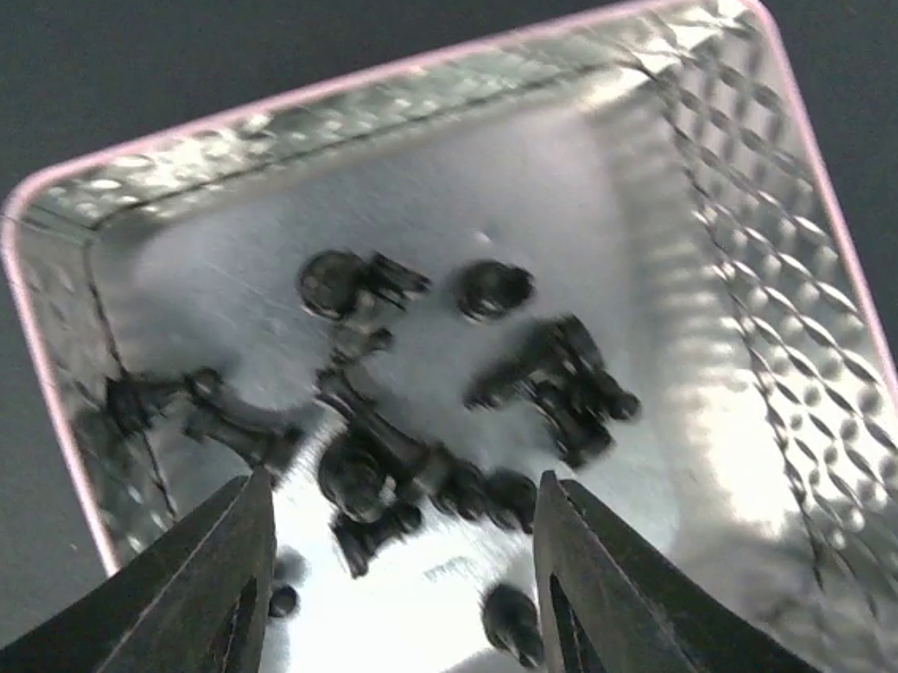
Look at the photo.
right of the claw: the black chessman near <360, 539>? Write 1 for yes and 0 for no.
0
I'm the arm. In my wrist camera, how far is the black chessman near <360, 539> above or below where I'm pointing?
down: 5.0 centimeters
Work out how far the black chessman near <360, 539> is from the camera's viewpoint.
15.5 centimeters
